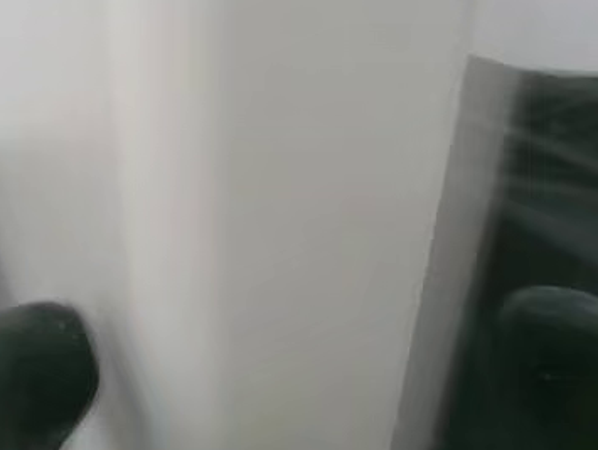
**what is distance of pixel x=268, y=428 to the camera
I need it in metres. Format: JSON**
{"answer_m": 0.081}

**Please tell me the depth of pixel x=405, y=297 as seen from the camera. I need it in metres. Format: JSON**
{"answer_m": 0.082}

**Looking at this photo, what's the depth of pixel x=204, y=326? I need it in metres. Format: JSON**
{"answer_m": 0.076}

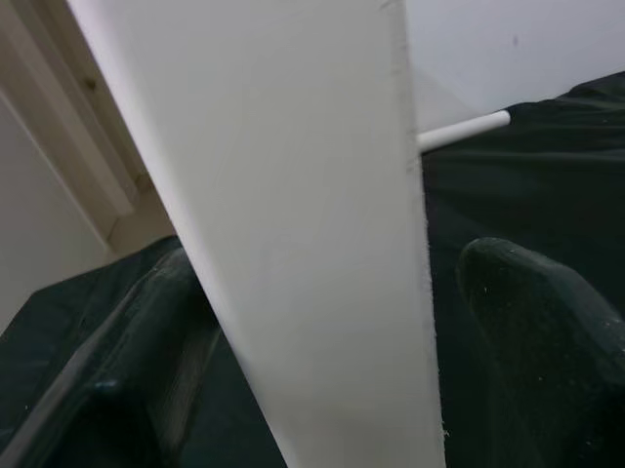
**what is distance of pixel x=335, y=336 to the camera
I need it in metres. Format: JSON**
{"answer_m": 0.070}

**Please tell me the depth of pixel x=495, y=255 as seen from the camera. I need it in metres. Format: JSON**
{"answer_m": 0.085}

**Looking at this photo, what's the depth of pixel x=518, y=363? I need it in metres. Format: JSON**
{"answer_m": 0.074}

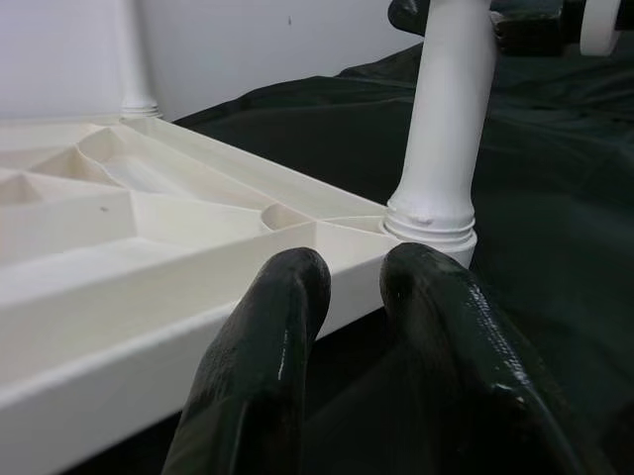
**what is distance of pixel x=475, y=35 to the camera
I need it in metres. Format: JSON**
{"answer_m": 0.193}

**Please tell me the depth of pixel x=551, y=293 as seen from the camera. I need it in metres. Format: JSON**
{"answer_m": 0.233}

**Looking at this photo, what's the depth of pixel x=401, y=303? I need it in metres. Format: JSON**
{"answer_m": 0.085}

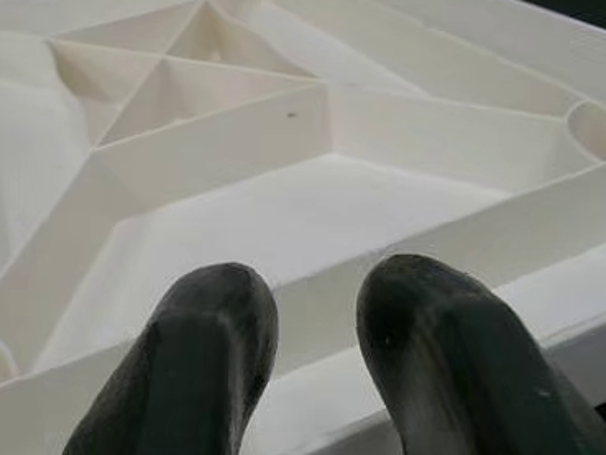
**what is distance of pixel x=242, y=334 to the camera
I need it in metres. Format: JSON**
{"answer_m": 0.079}

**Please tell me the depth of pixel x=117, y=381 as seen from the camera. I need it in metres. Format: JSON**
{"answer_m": 0.068}

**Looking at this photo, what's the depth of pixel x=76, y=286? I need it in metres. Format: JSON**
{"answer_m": 0.234}

